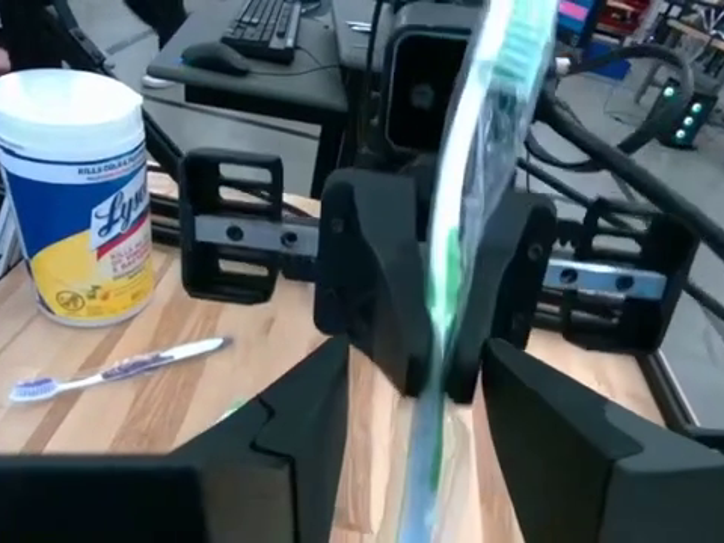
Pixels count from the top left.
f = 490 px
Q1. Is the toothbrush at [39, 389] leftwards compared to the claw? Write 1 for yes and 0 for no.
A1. 1

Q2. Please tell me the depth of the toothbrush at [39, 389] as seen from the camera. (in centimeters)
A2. 39.6cm.

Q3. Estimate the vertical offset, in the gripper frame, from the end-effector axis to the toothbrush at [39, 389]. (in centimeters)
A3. 17.3cm down.

